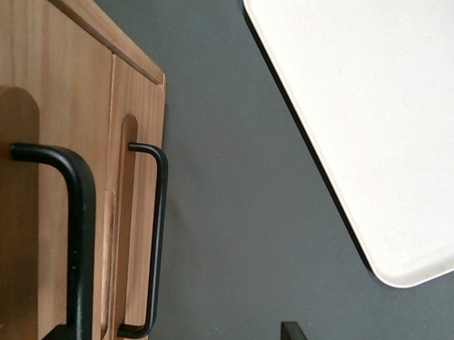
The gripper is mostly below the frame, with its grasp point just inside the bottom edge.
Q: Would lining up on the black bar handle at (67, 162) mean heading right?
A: No
